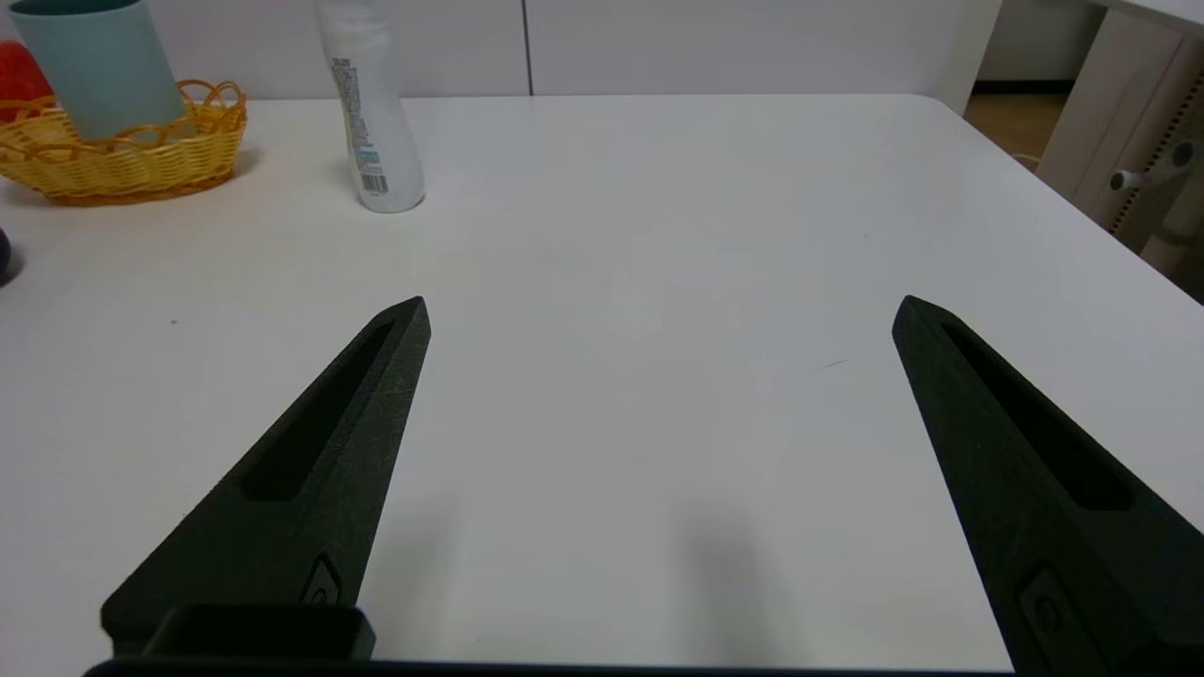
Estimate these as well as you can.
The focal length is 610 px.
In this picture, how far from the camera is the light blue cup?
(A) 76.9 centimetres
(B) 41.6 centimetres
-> B
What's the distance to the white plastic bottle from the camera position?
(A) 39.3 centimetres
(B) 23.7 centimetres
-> A
